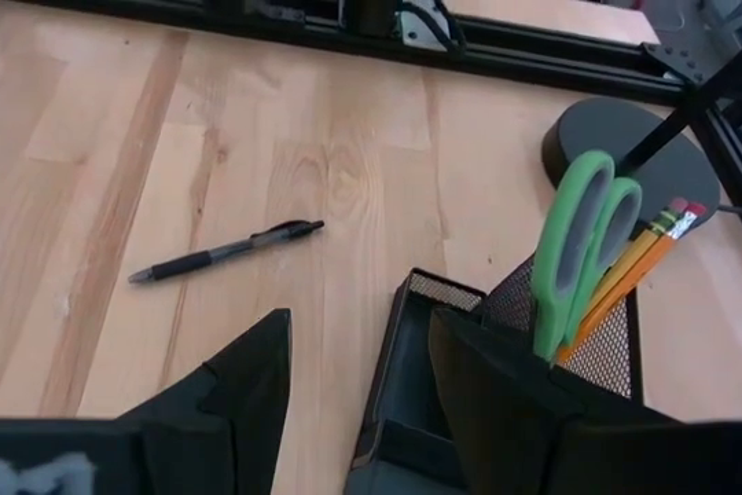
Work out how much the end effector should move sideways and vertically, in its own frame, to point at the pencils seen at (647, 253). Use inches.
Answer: right 6.1 in, then down 0.9 in
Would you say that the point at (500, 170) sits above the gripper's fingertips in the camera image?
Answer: yes
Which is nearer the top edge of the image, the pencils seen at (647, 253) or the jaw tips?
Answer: the pencils seen at (647, 253)
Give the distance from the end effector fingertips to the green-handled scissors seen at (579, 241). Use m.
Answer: 0.141 m
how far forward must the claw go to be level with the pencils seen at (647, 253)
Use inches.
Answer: 4.3 in
